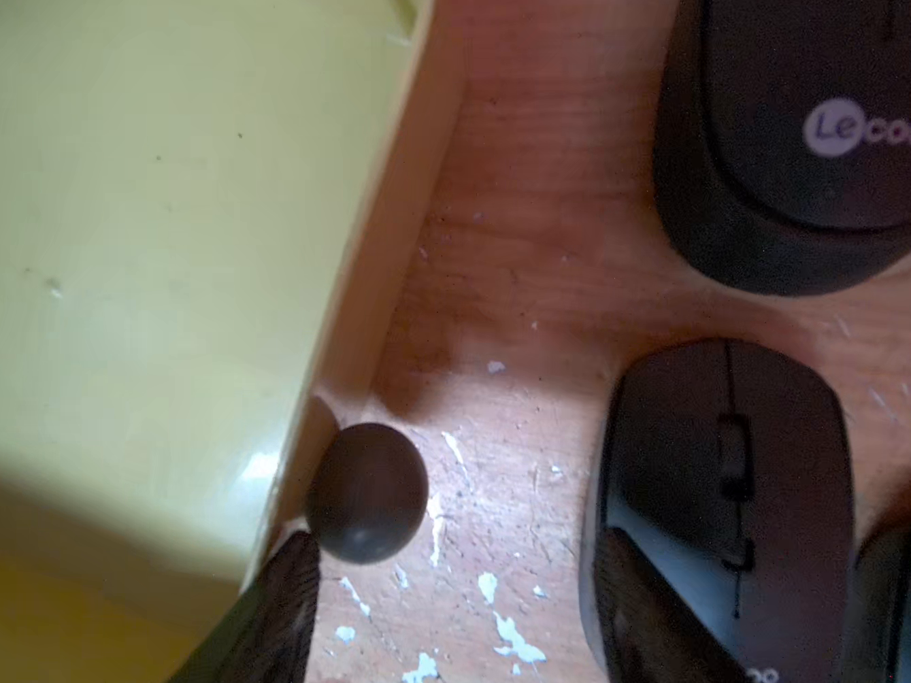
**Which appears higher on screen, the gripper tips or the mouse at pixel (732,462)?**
The mouse at pixel (732,462).

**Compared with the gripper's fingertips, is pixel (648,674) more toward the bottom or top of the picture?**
Bottom.

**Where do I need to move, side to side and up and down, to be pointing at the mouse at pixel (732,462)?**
Right by 6.1cm, up by 1.0cm.

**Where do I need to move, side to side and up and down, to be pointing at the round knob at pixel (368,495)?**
Left by 2.0cm, up by 1.3cm.

